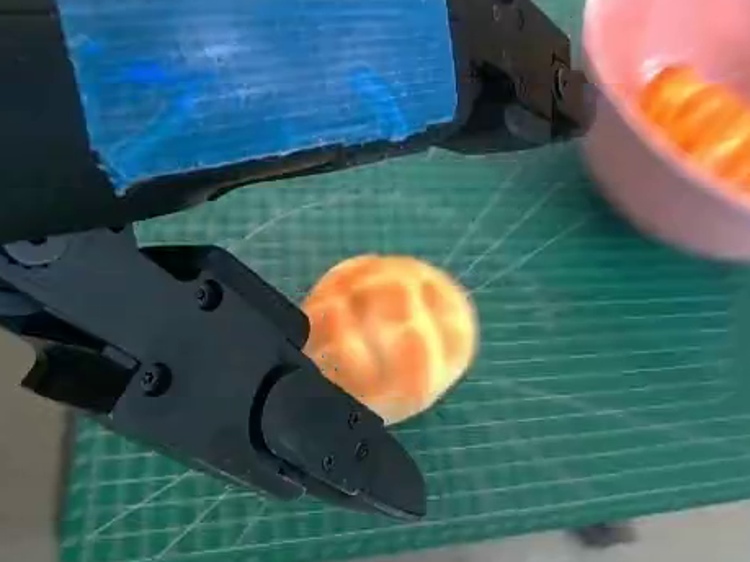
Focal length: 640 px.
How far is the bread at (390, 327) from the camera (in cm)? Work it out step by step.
True size ≈ 7.1 cm
Edge pixels: (332, 269), (448, 386)
Size in the image = √((448 - 332)² + (386 - 269)²) = 165 px
Depth = focal length · true size / size in the image = 640 · 7.1 / 165 = 27.5 cm
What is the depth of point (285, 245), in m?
0.31
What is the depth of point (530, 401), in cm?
30.4
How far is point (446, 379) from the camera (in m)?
0.27
